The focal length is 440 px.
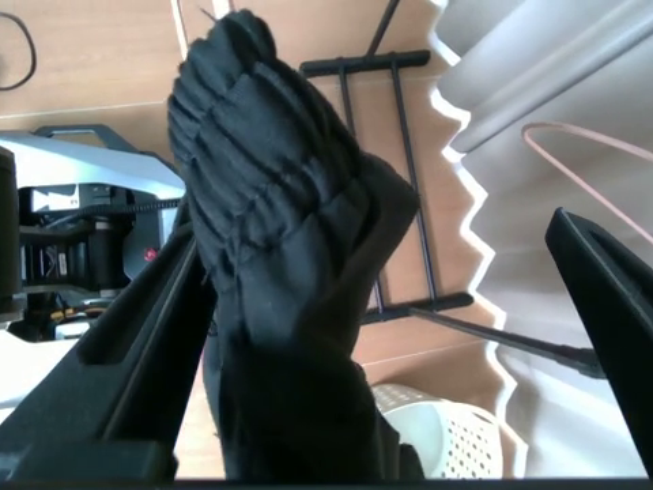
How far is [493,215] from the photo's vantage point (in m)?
1.291

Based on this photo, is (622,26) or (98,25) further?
(98,25)

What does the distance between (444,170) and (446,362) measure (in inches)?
22.87

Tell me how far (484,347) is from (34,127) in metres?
1.401

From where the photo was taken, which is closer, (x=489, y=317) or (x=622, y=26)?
(x=622, y=26)

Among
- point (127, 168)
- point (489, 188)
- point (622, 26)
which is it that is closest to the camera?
point (622, 26)

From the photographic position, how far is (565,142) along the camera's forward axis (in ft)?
2.947

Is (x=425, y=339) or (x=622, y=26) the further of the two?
(x=425, y=339)

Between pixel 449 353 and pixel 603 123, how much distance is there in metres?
0.771

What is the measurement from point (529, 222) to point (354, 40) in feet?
2.427

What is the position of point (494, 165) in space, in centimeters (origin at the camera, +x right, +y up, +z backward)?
(48.4, 22.9, -122.3)

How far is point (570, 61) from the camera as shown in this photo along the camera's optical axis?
0.820 metres

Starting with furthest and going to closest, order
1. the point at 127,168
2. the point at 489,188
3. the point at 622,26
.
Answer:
1. the point at 489,188
2. the point at 127,168
3. the point at 622,26

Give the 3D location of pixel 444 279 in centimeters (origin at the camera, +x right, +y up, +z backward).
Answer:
(35.9, -10.5, -130.4)

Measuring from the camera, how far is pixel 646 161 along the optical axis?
692 mm

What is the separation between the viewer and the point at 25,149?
944 mm

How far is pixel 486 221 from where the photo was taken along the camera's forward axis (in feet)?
4.362

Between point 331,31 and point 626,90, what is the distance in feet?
2.818

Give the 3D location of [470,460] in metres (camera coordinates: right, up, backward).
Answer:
(0.392, -0.587, -1.157)

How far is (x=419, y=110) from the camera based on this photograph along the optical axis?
4.313 ft

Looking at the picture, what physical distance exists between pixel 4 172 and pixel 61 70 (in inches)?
37.20

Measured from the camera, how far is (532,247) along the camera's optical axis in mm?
1109

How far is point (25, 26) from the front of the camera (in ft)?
3.941
